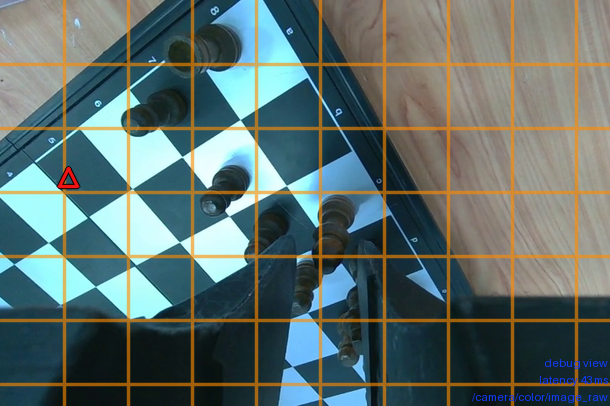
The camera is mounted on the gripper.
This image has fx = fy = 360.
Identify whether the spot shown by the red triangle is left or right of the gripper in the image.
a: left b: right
a
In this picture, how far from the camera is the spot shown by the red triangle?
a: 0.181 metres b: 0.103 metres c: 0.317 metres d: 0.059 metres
a
